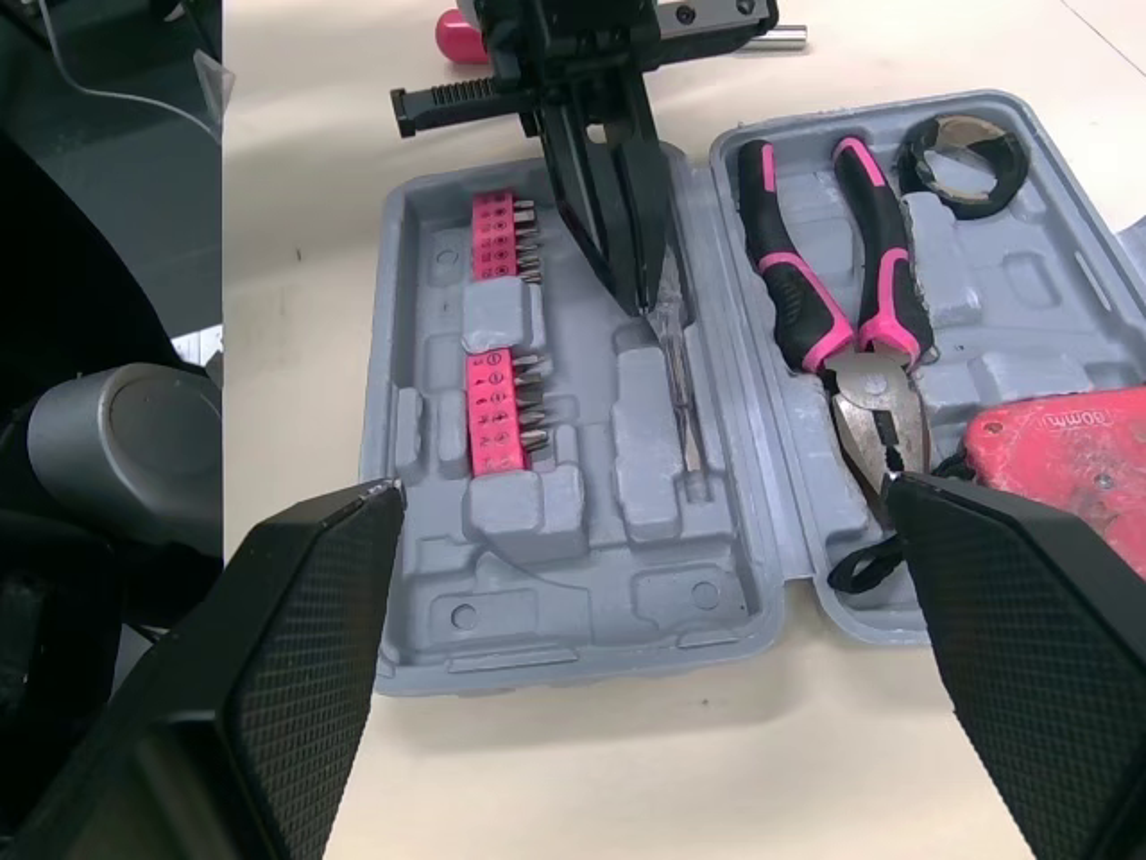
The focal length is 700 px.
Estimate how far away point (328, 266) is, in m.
0.299
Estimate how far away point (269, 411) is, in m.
0.268
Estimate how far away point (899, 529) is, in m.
0.100
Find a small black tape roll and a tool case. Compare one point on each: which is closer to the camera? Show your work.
Small black tape roll: pixel (949, 135), depth ≈ 25.6 cm
Tool case: pixel (575, 568), depth ≈ 21.0 cm
Depths: 21.0 < 25.6
Closer to the camera: tool case
